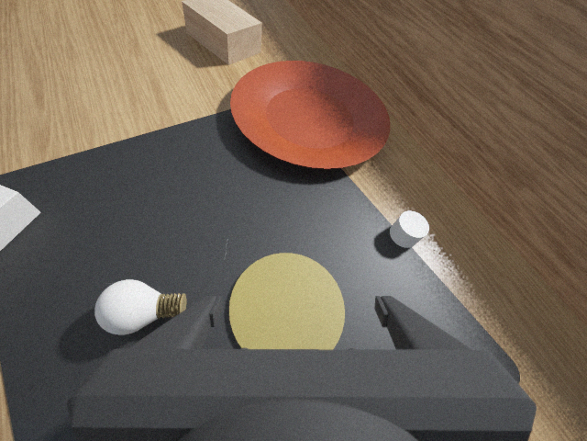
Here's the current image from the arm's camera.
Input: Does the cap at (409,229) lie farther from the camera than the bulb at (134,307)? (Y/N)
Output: Y.
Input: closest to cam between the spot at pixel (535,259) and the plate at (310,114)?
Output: Closer: the plate at (310,114)
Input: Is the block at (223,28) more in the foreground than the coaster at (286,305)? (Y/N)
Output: N.
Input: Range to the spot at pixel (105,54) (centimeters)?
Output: Looks like 37.2cm.
